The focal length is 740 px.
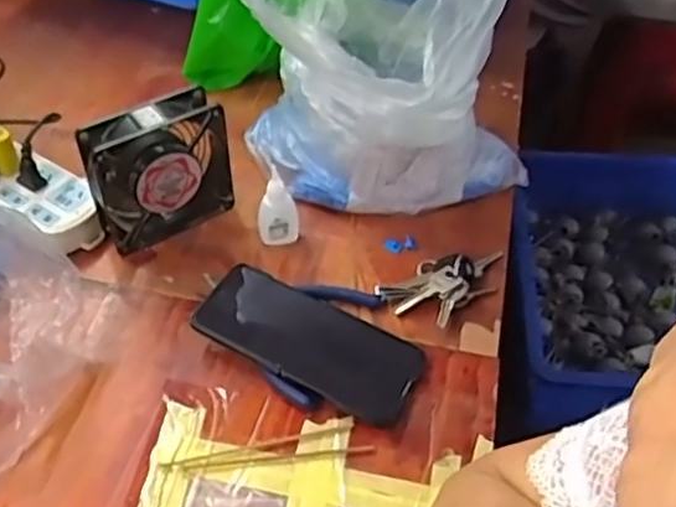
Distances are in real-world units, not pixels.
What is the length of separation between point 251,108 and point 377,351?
15.12 inches

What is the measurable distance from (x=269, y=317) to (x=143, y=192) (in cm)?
16.5

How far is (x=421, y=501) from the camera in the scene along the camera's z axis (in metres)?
0.504

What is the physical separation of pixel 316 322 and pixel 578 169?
743 millimetres

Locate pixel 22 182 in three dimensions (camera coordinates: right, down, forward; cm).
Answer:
(-30.2, -6.8, 68.5)

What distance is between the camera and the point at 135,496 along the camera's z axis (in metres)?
0.499

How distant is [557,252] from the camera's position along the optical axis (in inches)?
44.75

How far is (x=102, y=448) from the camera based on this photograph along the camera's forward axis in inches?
20.80

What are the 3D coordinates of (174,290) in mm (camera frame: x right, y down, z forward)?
(-142, 32, 632)

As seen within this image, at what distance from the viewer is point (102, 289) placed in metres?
0.641

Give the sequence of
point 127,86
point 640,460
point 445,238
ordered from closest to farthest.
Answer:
point 640,460, point 445,238, point 127,86

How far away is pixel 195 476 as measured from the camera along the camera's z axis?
0.508 m

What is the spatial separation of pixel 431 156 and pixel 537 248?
51.9 cm

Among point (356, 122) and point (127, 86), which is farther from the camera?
point (127, 86)

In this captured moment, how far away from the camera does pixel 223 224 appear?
69.3cm

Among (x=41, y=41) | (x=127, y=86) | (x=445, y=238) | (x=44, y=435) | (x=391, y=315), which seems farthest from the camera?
(x=41, y=41)

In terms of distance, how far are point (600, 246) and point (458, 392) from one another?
2.215 ft

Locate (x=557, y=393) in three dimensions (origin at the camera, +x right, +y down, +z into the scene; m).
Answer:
(0.248, 0.159, 0.869)

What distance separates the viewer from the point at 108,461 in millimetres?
520

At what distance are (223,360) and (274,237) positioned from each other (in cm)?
13.3

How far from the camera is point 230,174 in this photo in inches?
27.14

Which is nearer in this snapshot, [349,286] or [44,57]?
[349,286]

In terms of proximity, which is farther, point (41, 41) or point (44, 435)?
point (41, 41)
